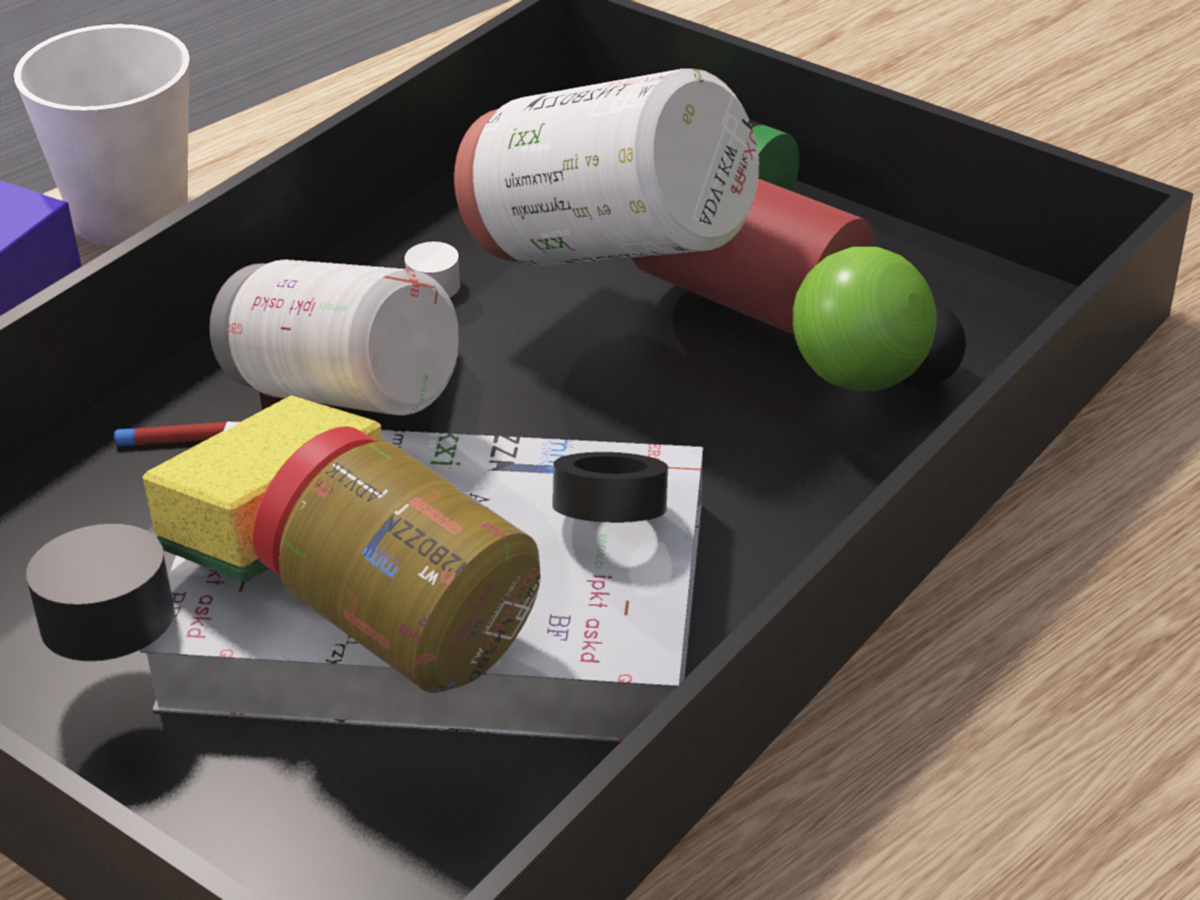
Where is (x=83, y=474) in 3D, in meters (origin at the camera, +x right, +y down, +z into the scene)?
(-0.246, 0.012, 0.993)

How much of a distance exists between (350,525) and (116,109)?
0.380m

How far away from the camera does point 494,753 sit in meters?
0.852

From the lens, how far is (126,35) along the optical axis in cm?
114.8

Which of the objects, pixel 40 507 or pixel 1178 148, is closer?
pixel 40 507

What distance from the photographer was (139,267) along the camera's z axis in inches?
40.19

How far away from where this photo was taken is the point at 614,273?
1116mm

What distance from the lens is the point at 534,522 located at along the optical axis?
35.76 inches

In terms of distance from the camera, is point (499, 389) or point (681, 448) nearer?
point (681, 448)

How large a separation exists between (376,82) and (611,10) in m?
0.167

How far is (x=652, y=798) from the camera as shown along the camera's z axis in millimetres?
781

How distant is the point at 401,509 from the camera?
80.0cm

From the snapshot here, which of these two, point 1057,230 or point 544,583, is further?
point 1057,230

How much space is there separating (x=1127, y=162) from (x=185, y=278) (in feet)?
1.769

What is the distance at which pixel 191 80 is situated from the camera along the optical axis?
1493mm

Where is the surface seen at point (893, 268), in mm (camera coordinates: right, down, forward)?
(135, -84, 963)

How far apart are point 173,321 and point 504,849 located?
37.3 cm
